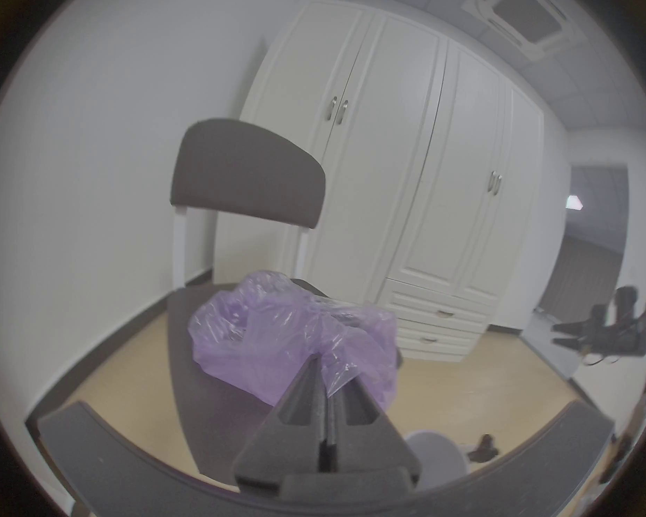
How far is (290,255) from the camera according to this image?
765 millimetres

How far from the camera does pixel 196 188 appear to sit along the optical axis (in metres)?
0.290

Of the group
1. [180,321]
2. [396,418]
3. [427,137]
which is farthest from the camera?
[427,137]

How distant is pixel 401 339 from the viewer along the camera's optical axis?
2.842ft

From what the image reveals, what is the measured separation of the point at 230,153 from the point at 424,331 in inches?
42.97

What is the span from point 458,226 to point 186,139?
3.236 ft

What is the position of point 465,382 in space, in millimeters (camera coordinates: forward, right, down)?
(749, 843, 729)

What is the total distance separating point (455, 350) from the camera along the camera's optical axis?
34.72 inches

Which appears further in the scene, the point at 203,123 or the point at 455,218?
the point at 455,218

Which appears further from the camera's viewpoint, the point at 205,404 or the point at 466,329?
the point at 466,329

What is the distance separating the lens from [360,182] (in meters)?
0.675

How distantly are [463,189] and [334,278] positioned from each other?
0.713m

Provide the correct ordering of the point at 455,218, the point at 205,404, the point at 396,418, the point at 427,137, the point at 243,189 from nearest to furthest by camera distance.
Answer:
1. the point at 205,404
2. the point at 243,189
3. the point at 396,418
4. the point at 427,137
5. the point at 455,218

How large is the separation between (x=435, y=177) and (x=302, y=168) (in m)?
0.577

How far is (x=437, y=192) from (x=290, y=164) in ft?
2.025

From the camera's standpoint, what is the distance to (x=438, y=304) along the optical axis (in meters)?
0.794

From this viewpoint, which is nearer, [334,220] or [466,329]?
[334,220]

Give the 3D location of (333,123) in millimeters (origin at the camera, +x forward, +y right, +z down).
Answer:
(612, 41, -530)

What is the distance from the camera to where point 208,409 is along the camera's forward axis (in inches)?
5.36

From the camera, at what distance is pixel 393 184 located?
0.668 metres

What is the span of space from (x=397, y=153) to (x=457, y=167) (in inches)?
11.54

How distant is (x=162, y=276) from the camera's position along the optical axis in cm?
68.2

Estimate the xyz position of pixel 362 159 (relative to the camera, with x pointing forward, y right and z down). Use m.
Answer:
(0.649, 0.155, -0.388)
